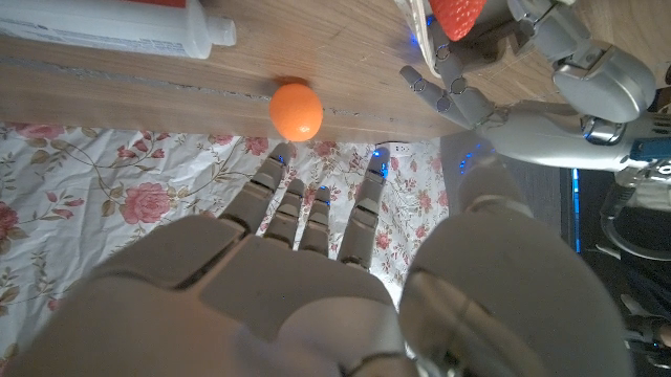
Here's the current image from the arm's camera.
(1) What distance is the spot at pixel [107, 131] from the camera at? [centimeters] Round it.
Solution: Roughly 45 centimeters
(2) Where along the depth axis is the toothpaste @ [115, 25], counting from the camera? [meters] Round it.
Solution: Roughly 0.15 meters
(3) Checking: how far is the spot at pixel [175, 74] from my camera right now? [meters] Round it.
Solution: Roughly 0.27 meters
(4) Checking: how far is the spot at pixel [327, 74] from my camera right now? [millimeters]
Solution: Roughly 306 millimeters
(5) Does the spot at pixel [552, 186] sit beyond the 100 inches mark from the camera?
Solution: No
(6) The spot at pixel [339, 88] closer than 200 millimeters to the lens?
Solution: No
